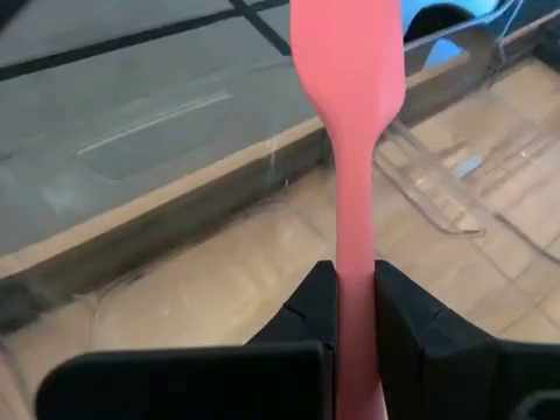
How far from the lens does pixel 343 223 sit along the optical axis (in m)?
0.10

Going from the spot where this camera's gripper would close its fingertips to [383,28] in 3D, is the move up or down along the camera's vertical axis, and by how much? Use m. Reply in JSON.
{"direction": "up", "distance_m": 0.073}

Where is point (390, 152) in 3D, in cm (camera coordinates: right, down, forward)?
(9.1, -4.7, 30.3)

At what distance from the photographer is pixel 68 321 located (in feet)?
0.70

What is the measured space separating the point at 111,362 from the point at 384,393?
7.1 centimetres

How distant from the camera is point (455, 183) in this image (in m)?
0.29

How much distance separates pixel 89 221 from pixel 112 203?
2.1 cm

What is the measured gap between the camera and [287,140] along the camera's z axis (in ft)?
0.88

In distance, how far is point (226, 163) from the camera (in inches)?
9.99

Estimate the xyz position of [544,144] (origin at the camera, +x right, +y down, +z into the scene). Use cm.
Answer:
(24.7, -6.2, 32.7)

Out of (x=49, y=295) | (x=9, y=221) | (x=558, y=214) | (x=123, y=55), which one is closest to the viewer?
(x=49, y=295)

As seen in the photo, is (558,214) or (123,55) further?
(123,55)

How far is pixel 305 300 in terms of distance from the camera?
0.257 ft

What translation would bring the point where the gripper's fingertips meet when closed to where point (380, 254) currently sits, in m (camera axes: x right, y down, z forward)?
(0.047, 0.010, 0.142)

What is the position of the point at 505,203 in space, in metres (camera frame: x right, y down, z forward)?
(0.181, -0.005, 0.284)

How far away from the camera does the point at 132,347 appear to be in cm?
20.7

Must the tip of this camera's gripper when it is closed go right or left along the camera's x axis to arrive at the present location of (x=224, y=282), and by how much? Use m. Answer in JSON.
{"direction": "left", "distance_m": 0.054}

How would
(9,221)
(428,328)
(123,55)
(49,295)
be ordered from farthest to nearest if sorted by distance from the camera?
(123,55) → (9,221) → (49,295) → (428,328)

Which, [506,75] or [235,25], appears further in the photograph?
[235,25]

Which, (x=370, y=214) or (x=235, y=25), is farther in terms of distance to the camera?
(x=235, y=25)

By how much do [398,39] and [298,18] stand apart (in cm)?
3.1

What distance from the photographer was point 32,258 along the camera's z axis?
0.21 meters

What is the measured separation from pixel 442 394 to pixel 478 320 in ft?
0.68

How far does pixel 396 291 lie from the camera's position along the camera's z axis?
8.1 cm

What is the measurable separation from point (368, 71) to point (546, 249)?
0.810ft

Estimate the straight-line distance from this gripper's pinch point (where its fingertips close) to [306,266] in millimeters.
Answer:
134

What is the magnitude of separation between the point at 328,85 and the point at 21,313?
0.653ft
